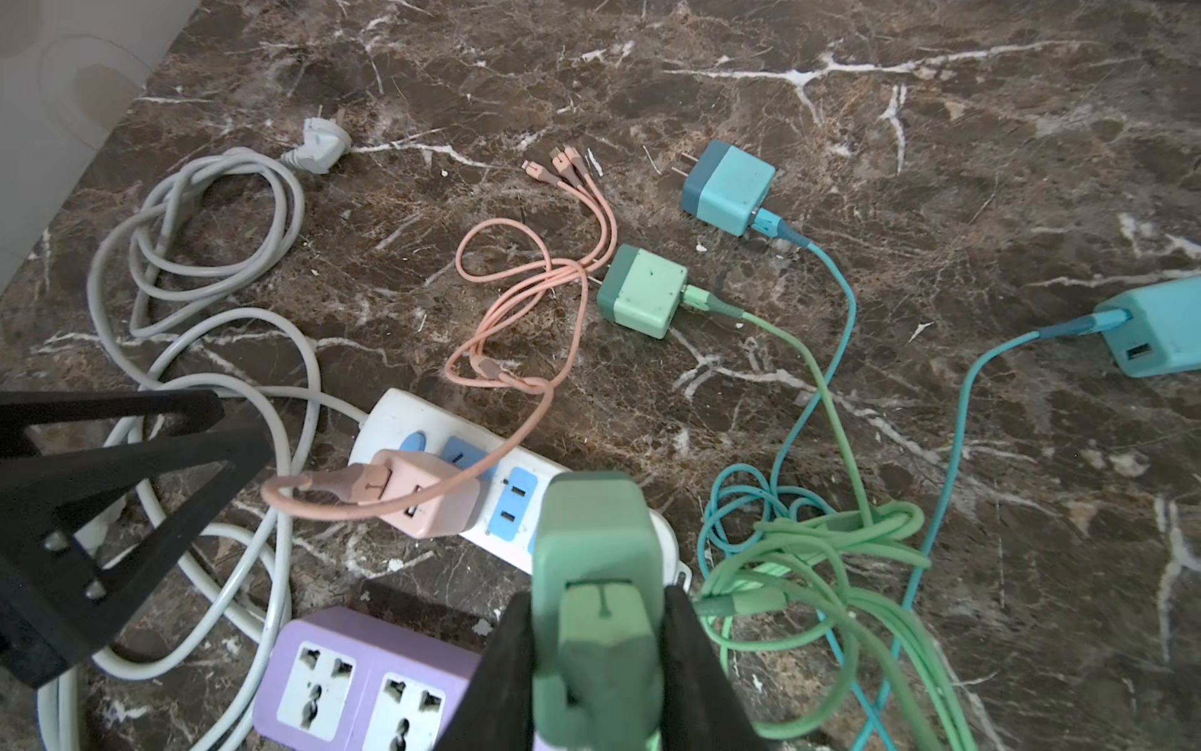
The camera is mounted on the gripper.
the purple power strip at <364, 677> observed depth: 20.6 cm
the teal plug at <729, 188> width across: 4.7 cm
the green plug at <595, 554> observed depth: 7.9 cm
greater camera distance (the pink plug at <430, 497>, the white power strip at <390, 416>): the white power strip
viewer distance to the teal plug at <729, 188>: 26.0 cm
